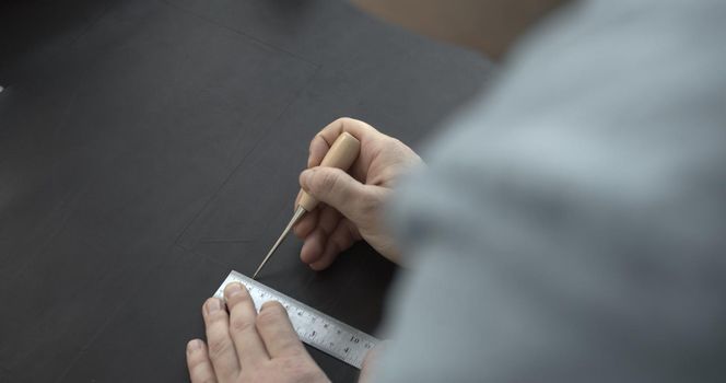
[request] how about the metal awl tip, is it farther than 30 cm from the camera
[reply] yes
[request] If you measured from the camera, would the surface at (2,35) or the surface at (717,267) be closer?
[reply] the surface at (717,267)
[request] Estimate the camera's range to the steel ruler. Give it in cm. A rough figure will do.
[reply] 67 cm
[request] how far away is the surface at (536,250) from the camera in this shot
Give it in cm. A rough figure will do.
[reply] 34 cm
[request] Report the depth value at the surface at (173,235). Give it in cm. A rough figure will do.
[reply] 71 cm
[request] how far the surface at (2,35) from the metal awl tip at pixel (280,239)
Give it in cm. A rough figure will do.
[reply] 30 cm
